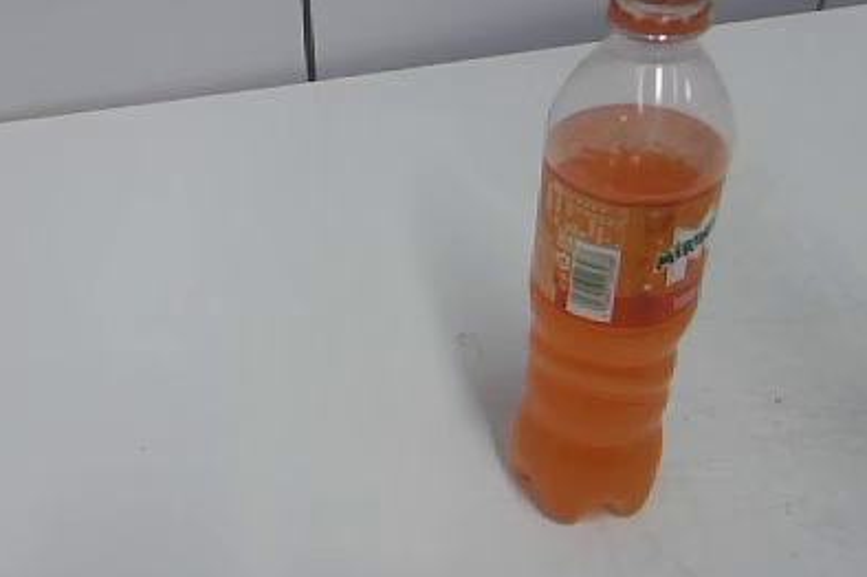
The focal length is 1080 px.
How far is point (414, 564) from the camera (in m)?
0.442
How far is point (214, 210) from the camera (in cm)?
64.0
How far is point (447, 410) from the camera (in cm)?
50.4
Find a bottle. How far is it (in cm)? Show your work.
Position in the image: (641, 133)
Opposite edges: (539, 206), (710, 241)
Span in the image = √((710 − 539)² + (241 − 206)²) = 175 px
Real span ≈ 5.7 cm
Distance = focal length × real span ÷ span in the image = 1080 × 5.7 ÷ 175 = 35.2 cm
